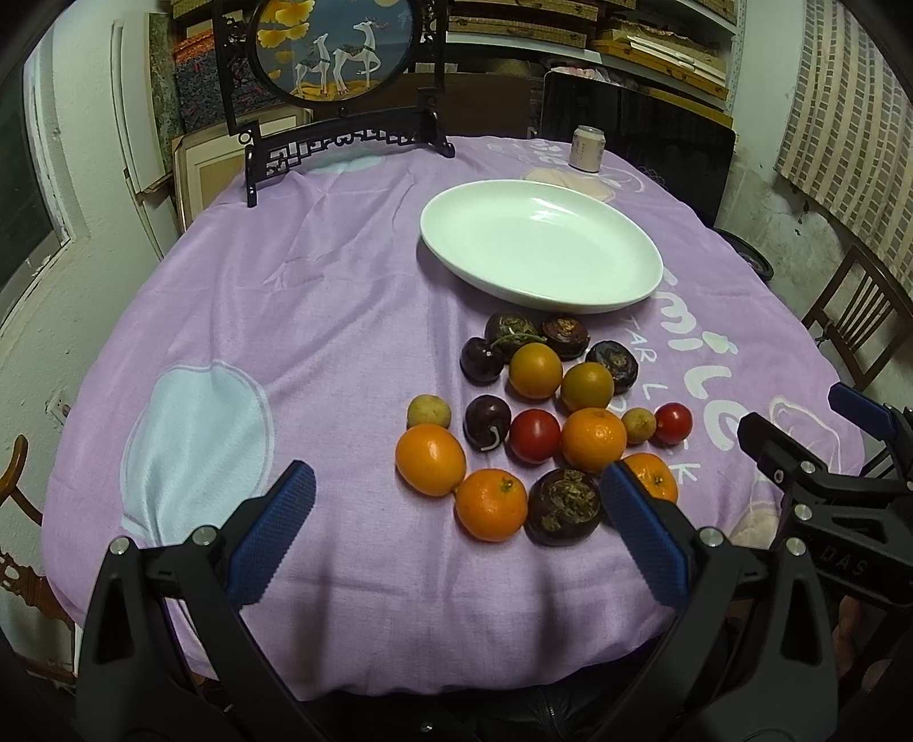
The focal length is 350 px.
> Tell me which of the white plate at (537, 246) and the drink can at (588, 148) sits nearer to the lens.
That's the white plate.
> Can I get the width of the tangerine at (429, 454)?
Around 3.9 centimetres across.
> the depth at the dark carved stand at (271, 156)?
Roughly 48.1 centimetres from the viewpoint.
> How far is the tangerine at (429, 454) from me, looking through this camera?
It's 17.4 centimetres away.
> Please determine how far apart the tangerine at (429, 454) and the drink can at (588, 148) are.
Close to 64.7 centimetres.
